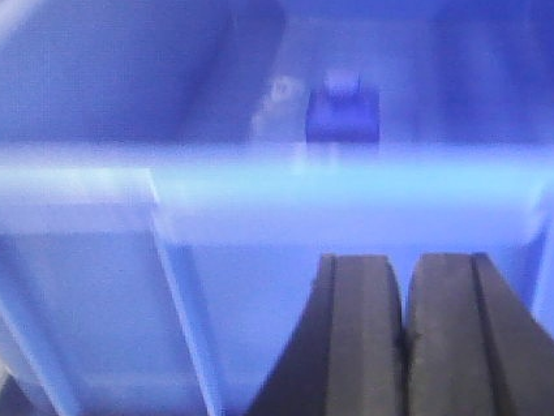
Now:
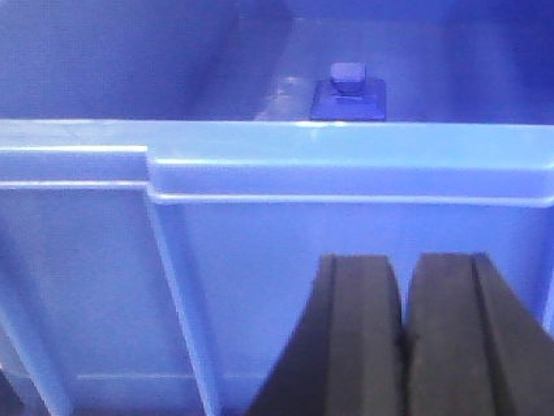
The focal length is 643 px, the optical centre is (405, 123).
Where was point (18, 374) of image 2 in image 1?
[29, 381]
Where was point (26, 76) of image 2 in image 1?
[33, 99]
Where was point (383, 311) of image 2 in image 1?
on the gripper
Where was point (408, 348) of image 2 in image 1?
on the gripper
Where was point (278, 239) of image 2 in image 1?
[278, 261]
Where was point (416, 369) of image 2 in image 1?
on the gripper
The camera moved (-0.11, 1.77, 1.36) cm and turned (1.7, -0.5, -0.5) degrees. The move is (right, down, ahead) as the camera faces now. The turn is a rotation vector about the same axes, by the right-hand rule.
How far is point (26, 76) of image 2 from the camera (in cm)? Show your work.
In image 1: (33, 99)
Lens distortion: small
With the camera's turn undone = (33, 99) rotated by (-1.7, 0.5, 0.5) degrees = (41, 115)
Disparity in y = 115 - 76 = 39 px
Pixels from centre = 115 - 123 = -8 px
Depth = (focal length * move down - pixels from centre * move ahead) / disparity = (643 * 1.77 - (-8) * 1.36) / 39 = (1138.11 - (-10.88)) / 39 = 1148.99 / 39 = 29.5 cm
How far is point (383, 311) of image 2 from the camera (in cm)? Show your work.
In image 1: it moves with the camera, so can't triangulate
Depth: about 9.1 cm
